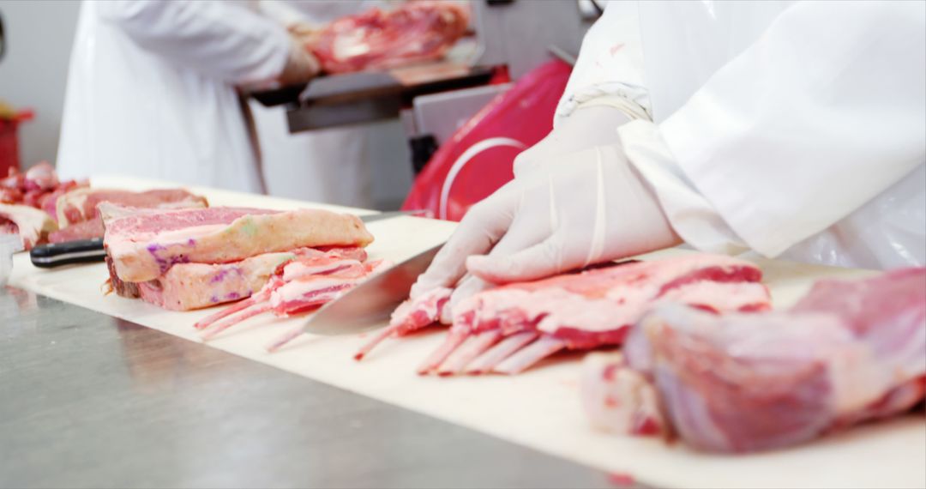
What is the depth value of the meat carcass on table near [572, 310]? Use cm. Close to 92.3 cm.
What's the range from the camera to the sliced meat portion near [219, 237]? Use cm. Roughly 116.2 cm.
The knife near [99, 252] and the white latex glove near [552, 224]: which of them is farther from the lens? The knife is the farther one.
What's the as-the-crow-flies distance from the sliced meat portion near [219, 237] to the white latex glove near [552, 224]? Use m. Approximately 0.267 m.
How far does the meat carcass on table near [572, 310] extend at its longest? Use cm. 24.2 cm, roughly.
